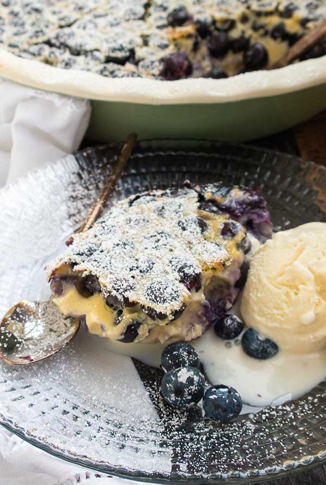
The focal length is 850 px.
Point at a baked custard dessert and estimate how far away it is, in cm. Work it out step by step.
Position in the image: (160, 262)
Edges: (60, 309), (267, 211)
Size in the image = √((267 - 60)² + (309 - 211)²) = 229 px
Physical size ≈ 8.8 cm
Distance from the camera = focal length × physical size / size in the image = 850 × 8.8 / 229 = 32.7 cm
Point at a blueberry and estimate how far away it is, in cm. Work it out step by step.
Position in the image: (183, 387)
Edges: (163, 397), (203, 377)
Size in the image = √((203 - 163)² + (397 - 377)²) = 45 px
Physical size ≈ 1.6 cm
Distance from the camera = focal length × physical size / size in the image = 850 × 1.6 / 45 = 30.2 cm
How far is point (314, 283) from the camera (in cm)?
32.1
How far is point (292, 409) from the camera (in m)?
0.305
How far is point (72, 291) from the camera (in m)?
0.322
